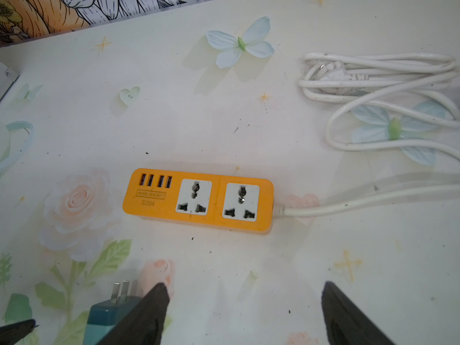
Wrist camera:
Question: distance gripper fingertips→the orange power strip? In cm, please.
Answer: about 11.5 centimetres

